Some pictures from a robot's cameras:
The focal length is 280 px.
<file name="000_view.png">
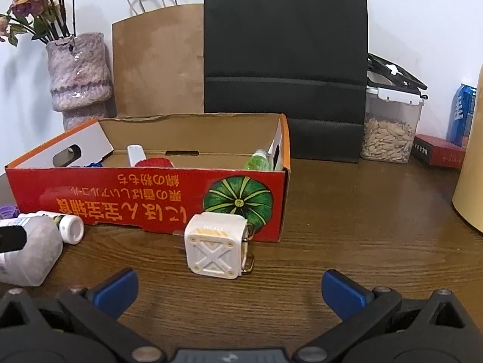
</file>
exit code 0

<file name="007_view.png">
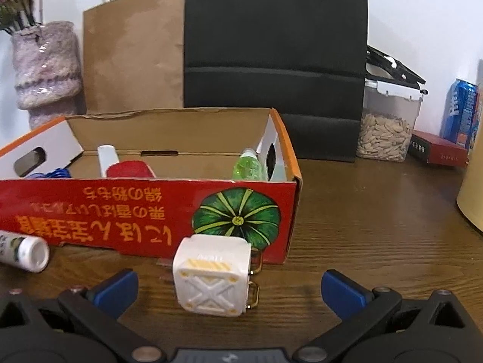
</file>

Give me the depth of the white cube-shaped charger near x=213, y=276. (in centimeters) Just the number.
15.3
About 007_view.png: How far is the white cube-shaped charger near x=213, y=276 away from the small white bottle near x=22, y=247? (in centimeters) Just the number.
15.9
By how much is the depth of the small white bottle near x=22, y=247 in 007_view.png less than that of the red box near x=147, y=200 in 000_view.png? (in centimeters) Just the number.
7.3
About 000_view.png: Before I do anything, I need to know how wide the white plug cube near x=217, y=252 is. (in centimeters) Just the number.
4.7
